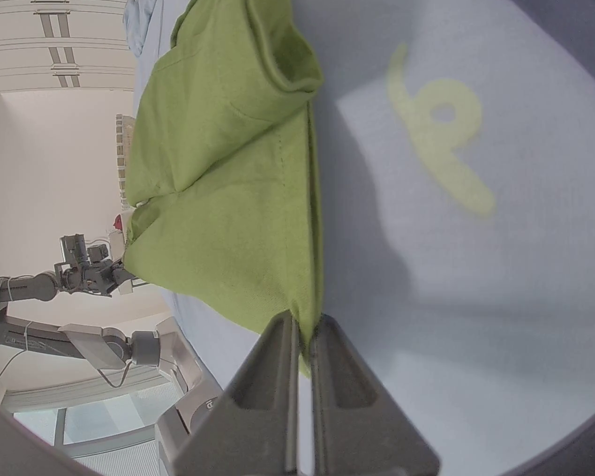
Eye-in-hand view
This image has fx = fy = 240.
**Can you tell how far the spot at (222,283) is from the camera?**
15 cm.

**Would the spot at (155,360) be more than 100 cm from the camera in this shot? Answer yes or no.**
No.

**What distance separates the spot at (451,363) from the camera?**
7 cm.

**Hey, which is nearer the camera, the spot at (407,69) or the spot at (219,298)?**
The spot at (407,69).

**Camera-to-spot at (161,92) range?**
18 cm.

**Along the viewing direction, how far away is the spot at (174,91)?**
16 cm.

